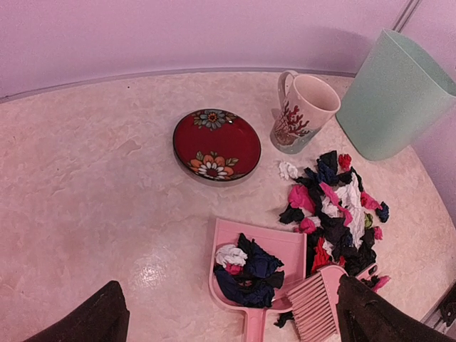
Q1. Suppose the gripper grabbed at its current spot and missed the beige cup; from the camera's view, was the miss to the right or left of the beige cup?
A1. left

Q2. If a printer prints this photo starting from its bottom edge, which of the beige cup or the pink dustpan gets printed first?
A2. the pink dustpan

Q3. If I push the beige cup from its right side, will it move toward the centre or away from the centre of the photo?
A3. toward the centre

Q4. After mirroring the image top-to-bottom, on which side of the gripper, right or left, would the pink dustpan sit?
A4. right

